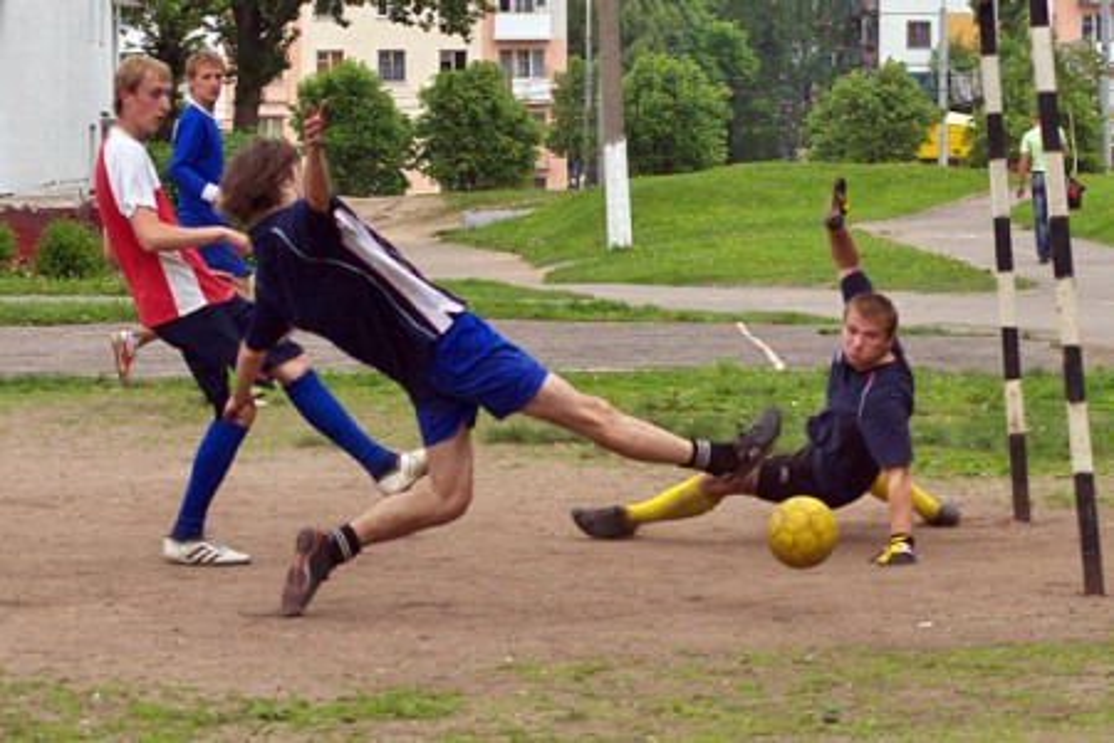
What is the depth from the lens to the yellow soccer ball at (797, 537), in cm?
929.7
